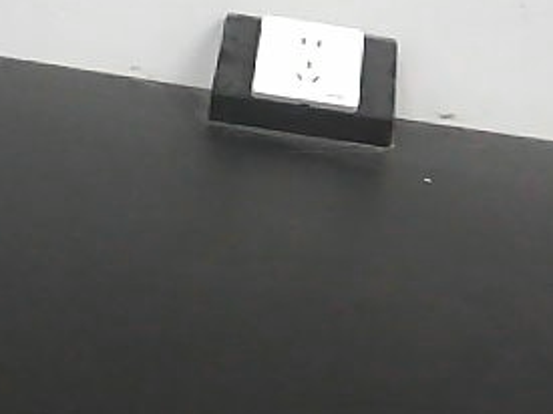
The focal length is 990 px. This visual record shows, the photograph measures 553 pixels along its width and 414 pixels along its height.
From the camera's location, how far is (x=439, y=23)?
33.68 inches

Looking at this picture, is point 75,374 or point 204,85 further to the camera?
point 204,85

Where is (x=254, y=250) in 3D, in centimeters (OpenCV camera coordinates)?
(-1.3, 2.6, 59.1)

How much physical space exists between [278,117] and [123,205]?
211 mm

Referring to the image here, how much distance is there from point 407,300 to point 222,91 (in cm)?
30.5

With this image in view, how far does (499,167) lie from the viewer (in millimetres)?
797

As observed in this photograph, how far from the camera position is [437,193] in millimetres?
725

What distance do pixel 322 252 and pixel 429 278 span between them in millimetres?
67

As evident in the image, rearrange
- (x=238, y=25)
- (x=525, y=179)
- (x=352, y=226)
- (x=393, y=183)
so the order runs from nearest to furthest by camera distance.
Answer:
(x=352, y=226) → (x=393, y=183) → (x=525, y=179) → (x=238, y=25)

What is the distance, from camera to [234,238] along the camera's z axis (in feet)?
1.973

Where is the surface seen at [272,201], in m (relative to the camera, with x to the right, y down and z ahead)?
(-0.002, -0.003, 0.664)

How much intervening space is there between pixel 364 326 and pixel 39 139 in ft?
0.987

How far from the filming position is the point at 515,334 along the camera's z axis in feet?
1.753

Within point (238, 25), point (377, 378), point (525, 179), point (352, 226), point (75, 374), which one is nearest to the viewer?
point (75, 374)

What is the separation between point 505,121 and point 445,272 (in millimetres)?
328

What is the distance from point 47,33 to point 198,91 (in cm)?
13.6

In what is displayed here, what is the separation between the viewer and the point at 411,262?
604 mm

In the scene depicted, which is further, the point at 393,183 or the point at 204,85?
the point at 204,85

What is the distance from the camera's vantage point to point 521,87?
87.5 cm

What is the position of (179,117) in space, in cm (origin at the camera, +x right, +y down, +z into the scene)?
(-7.6, -7.1, 79.7)

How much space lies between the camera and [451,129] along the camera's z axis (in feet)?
2.877

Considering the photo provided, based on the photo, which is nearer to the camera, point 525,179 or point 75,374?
point 75,374

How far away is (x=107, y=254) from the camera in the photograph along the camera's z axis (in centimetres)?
55.8
